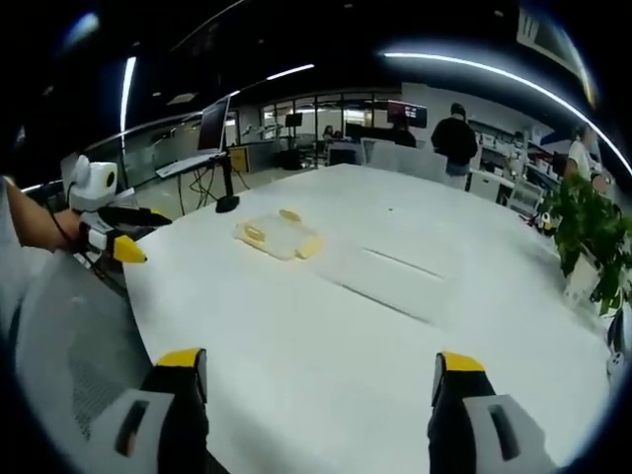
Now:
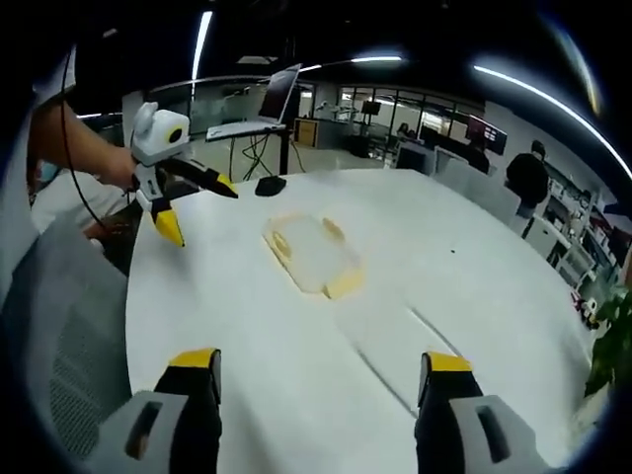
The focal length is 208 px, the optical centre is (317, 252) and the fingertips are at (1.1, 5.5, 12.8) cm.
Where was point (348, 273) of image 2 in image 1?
[311, 241]
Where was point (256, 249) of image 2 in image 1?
[230, 247]
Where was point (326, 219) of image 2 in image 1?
[282, 210]
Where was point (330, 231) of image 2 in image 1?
[288, 218]
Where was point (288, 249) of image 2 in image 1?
[261, 234]
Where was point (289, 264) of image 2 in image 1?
[264, 245]
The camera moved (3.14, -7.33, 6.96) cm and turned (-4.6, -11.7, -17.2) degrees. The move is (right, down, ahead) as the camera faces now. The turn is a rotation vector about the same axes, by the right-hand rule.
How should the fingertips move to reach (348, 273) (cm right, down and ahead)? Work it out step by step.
In image 1: (311, 241)
Lens distortion: small
Without the rotation = (311, 241) rotated by (4.6, 11.7, 17.2) degrees = (360, 229)
Shift in y = 229 - 273 = -44 px
Pixels from centre = 229 - 252 = -23 px
Depth = (focal length * move down - pixels from centre * move ahead) / shift = (208 * (-7.33) - (-23) * 6.96) / (-44) = (-1524.64 - (-160.08)) / (-44) = -1364.56 / (-44) = 31.0 cm
Right of the camera ≈ 4.6 cm
Down from the camera ≈ 3.3 cm
Offset = (right, down, depth) - fingertips = (4.6, 3.3, 31.0) - (1.1, 5.5, 12.8) = (3.5, -2.2, 18.2) cm
Between the fingers? no
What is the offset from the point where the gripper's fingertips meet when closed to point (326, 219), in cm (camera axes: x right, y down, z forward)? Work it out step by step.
In image 1: (282, 210)
Lens distortion: too large to triangulate
Depth by eye ≈ 36.1 cm
Right of the camera = (x - centre x) * depth / focal length = (326 - 317) * 36.1 / 208 = 1.6 cm
Down from the camera = (y - centre y) * depth / focal length = (219 - 252) * 36.1 / 208 = -5.7 cm
Offset = (right, down, depth) - fingertips = (1.6, -5.7, 36.1) - (1.1, 5.5, 12.8) = (0.5, -11.2, 23.3) cm
Between the fingers? no
